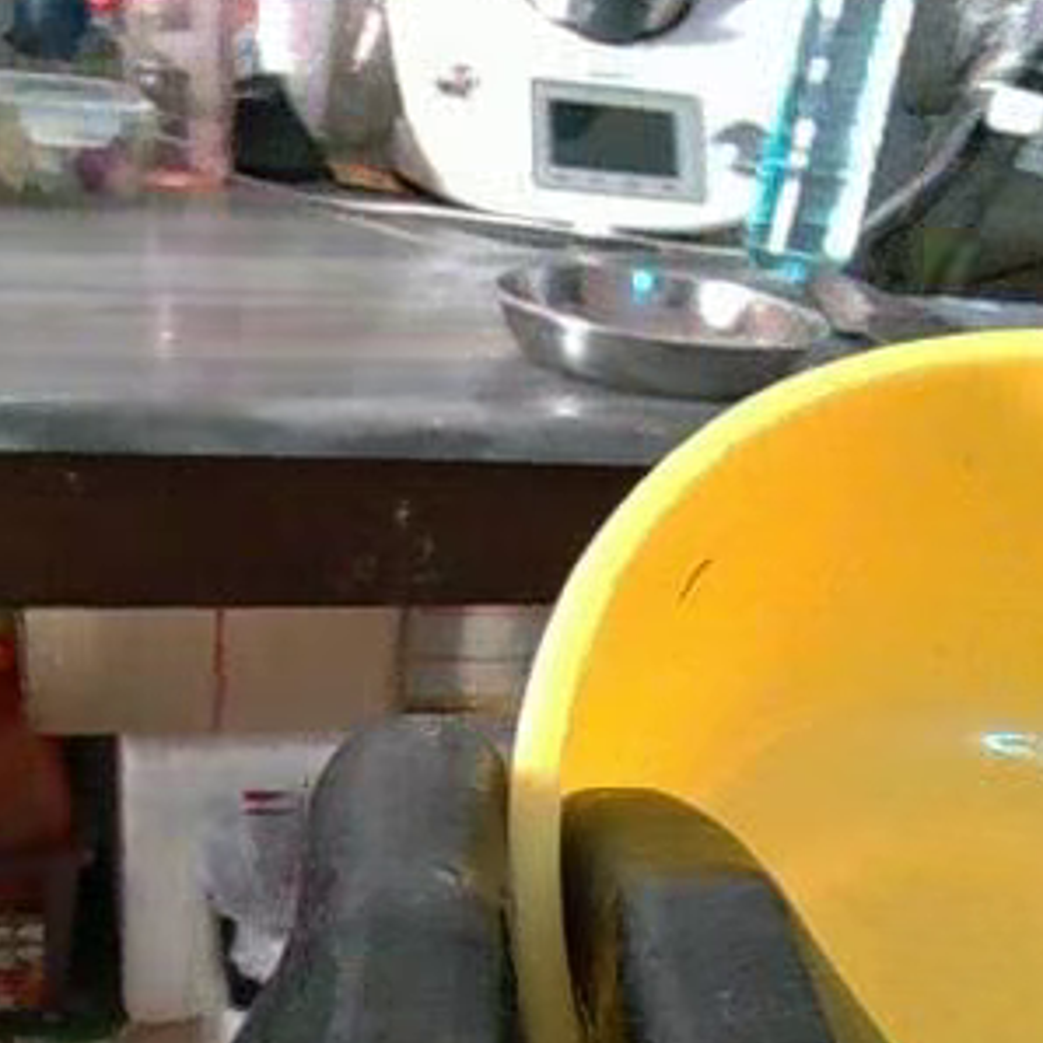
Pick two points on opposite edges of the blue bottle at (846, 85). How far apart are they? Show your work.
Actual size ≈ 6.4 cm
Edges: (793, 73), (892, 96)
Size in the image = √((892 - 793)² + (96 - 73)²) = 102 px
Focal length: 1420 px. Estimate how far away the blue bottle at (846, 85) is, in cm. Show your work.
Depth = focal length × actual size / size in the image = 1420 × 6.4 / 102 = 89.1 cm
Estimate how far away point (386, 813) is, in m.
0.083
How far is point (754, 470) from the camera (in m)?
0.113
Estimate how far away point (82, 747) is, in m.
1.165
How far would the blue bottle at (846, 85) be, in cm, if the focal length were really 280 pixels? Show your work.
Depth = focal length × actual size / size in the image = 280 × 6.4 / 102 = 17.6 cm
